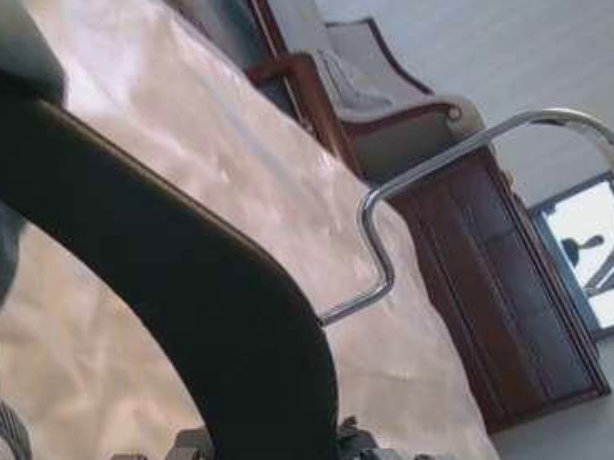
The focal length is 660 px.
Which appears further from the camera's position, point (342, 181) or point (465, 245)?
point (465, 245)

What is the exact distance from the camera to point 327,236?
0.97 meters

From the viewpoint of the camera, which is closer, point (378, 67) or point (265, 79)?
point (265, 79)

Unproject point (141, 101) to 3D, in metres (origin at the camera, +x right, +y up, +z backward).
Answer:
(-0.146, 0.113, -0.579)

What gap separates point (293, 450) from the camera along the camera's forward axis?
0.562 feet

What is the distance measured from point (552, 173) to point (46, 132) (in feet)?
11.32

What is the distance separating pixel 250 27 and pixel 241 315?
13.200 ft

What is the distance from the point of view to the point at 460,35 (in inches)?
145.77

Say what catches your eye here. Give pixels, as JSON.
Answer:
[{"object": "black clothes hanger", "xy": [216, 308]}]

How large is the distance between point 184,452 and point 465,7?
12.736ft

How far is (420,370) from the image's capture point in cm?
105.3

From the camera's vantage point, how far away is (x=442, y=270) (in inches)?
117.01

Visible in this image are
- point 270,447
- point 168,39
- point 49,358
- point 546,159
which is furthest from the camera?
point 546,159

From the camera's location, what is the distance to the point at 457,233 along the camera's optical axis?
2.98 metres

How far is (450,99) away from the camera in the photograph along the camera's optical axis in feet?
9.38

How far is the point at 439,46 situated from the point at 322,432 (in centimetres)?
378.7

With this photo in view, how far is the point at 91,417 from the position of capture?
1.184ft

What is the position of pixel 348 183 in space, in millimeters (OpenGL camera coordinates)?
(72, 82, -1197)
